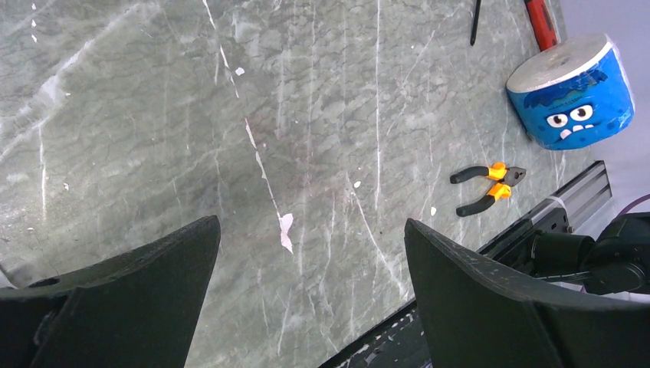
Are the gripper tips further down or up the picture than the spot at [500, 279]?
Up

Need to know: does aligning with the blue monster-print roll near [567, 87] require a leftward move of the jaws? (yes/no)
No

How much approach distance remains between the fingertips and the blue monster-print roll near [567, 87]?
Approx. 9.8 in

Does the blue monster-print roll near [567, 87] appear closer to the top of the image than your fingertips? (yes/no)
Yes

